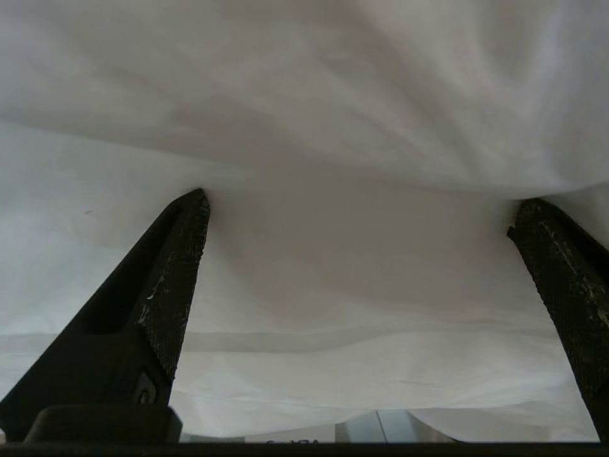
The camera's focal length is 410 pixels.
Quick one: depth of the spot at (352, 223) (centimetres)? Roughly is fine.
Approx. 12 cm.

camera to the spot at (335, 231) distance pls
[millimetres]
Approx. 120 mm.

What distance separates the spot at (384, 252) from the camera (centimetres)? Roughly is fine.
Approx. 12 cm.

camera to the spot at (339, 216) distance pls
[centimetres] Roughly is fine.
Approx. 12 cm.

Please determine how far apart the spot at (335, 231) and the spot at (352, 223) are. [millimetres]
Approx. 6 mm.

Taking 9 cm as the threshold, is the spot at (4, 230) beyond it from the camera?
Yep.

